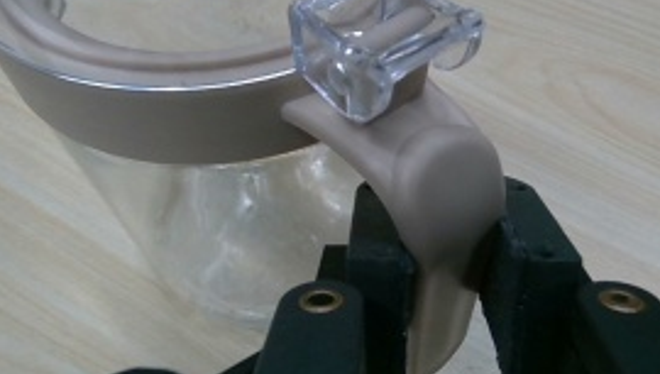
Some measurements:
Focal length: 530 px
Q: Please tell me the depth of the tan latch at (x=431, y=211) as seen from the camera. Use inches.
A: 3.0 in
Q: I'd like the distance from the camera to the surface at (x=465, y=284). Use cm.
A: 8.7 cm
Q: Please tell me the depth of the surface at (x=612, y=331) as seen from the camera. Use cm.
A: 6.1 cm
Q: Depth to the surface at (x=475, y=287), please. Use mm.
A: 89 mm
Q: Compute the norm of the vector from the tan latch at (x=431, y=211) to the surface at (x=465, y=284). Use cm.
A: 1.8 cm
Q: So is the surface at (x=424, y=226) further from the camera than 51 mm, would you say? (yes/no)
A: Yes
